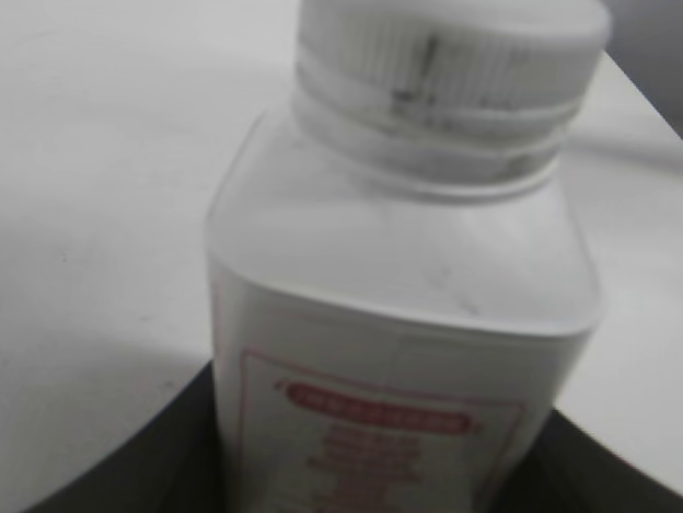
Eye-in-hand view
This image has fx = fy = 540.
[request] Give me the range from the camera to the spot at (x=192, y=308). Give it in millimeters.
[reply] 176 mm
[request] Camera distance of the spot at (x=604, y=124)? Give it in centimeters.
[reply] 36.8 cm
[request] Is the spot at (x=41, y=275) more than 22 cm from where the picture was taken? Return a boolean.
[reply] false
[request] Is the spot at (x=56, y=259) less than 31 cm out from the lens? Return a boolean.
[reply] true
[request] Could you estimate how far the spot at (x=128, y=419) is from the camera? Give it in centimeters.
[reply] 14.4 cm
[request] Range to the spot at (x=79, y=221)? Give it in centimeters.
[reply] 19.8 cm
